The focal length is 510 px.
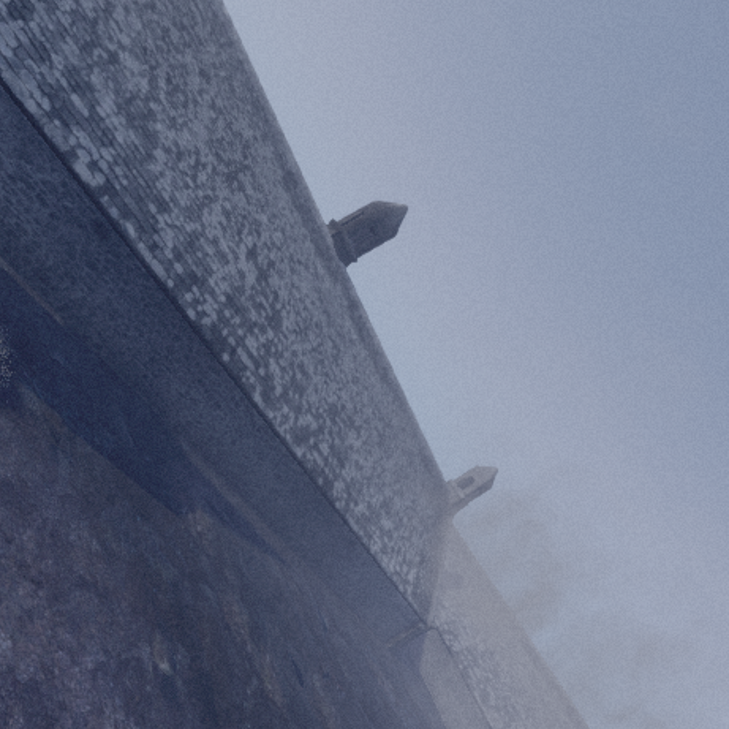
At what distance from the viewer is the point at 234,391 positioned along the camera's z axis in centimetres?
1832

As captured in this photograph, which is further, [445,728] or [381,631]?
[445,728]

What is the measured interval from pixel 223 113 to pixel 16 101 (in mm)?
7136

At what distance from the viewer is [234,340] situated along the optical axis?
1781cm

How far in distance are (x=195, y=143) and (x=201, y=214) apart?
7.32 feet

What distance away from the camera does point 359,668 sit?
23657 mm

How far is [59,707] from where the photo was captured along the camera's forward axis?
23.9 ft

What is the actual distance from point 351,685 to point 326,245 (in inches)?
746

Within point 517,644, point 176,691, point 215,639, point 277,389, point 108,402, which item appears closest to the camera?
point 176,691

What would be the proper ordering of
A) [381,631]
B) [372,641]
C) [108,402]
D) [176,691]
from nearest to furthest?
[176,691] < [108,402] < [372,641] < [381,631]

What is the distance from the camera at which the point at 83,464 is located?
11.4 metres

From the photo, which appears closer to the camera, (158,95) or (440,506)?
(158,95)

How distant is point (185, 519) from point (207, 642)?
12.4ft

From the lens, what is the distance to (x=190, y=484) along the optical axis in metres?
16.8

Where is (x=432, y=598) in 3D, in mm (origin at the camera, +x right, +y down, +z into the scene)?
(4660, 15988, 34589)

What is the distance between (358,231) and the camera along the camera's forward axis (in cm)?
2406

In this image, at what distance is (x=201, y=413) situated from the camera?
18286 mm

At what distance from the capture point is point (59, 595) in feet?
27.9

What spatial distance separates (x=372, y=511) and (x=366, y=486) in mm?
1644

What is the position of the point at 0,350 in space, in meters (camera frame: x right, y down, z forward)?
(-7.19, -0.29, 10.23)

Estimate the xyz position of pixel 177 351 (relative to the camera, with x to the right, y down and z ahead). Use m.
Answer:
(-6.07, -0.43, 16.67)

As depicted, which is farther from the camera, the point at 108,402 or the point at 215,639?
the point at 108,402

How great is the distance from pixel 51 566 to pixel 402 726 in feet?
75.0
